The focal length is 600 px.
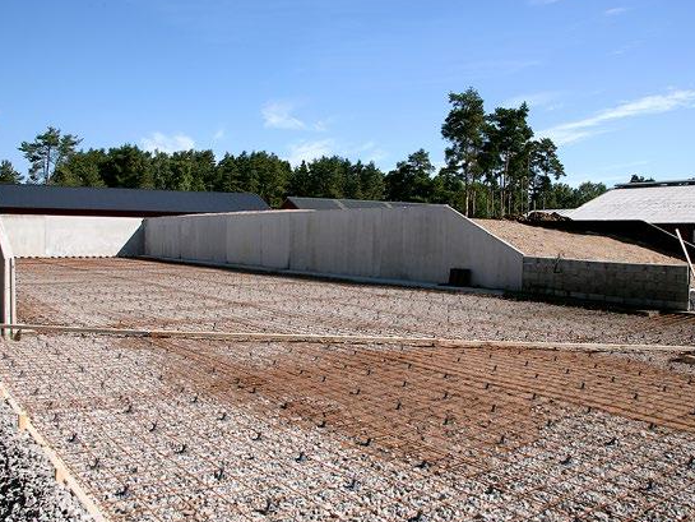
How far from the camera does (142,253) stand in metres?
34.9

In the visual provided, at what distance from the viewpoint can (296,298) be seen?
46.5ft

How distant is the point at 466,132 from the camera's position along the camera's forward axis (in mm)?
47243

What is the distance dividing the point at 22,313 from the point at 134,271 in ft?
39.4

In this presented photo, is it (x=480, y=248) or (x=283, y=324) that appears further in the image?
(x=480, y=248)

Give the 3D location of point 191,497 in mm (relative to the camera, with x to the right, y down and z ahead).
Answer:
(-910, 1381, 3525)

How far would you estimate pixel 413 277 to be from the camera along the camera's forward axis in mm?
18887

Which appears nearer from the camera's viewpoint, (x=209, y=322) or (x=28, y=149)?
(x=209, y=322)

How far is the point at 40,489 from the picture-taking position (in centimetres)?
341

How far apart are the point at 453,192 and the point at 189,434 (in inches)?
2136

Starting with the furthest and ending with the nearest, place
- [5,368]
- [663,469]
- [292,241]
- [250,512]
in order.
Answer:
[292,241] → [5,368] → [663,469] → [250,512]

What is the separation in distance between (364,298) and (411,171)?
49.9 m

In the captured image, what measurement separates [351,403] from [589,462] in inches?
84.2

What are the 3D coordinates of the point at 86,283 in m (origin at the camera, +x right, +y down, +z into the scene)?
(-7.41, 0.65, 17.06)

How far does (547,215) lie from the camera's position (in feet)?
80.1

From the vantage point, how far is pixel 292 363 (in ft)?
23.6

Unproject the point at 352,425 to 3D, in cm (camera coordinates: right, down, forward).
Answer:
(4, 134, 489)

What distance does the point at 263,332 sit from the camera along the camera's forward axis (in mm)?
9327

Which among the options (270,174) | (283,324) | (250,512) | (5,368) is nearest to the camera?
(250,512)

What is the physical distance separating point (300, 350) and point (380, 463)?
158 inches

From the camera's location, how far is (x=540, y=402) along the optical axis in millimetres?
5656

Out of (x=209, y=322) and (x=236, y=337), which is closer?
(x=236, y=337)

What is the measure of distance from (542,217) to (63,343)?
20029 millimetres
